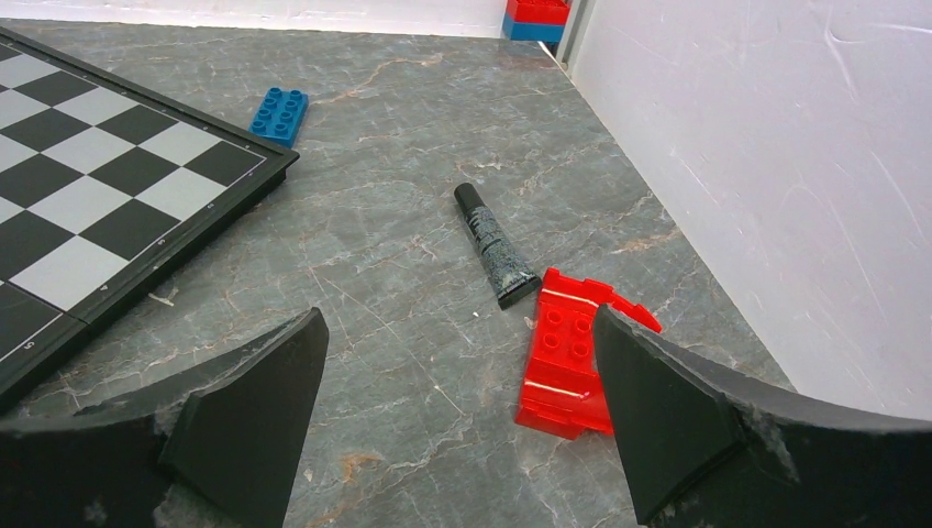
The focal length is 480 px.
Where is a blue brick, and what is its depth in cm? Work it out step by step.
Position in the image: (279, 114)
Edges: (259, 105), (301, 122)
Span in the image = √((301 − 259)² + (122 − 105)²) = 45 px
Physical span ≈ 3.7 cm
Depth = focal length × physical span / span in the image = 480 × 3.7 / 45 = 39.5 cm
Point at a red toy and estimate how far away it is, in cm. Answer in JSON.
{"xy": [561, 400], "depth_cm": 24.1}
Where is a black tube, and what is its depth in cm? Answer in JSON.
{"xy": [512, 277], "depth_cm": 28.6}
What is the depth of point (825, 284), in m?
0.308
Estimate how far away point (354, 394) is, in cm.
23.8
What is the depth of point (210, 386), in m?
0.085
